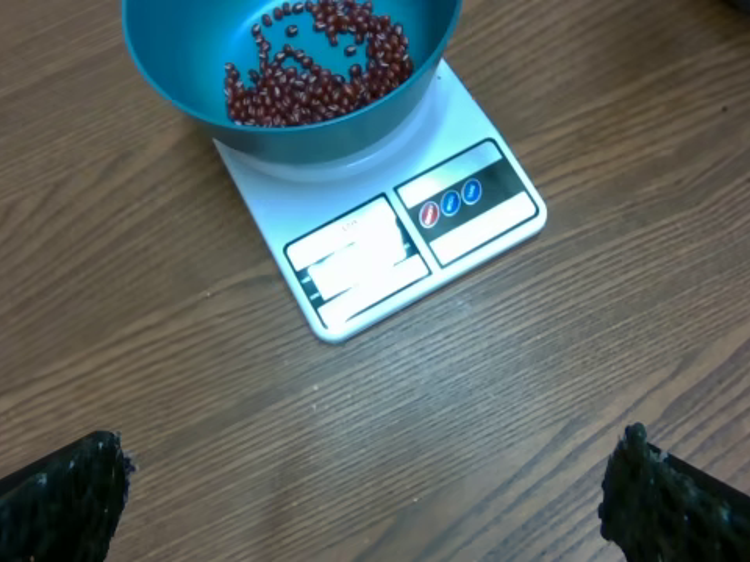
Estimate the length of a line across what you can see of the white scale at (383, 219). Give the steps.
Physical span ≈ 15.1 cm
Edges: (269, 247), (492, 125)
Apparent span = sqrt((492 - 269)^2 + (247 - 125)^2) = 254 px
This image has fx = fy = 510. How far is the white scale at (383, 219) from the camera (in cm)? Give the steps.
Depth = focal length * physical span / apparent span = 510 * 15.1 / 254 = 30.3 cm
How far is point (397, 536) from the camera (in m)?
0.262
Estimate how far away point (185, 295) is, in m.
0.310
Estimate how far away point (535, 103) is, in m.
0.333
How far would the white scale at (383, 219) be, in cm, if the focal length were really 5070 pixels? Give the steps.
Depth = focal length * physical span / apparent span = 5070 * 15.1 / 254 = 301.4 cm
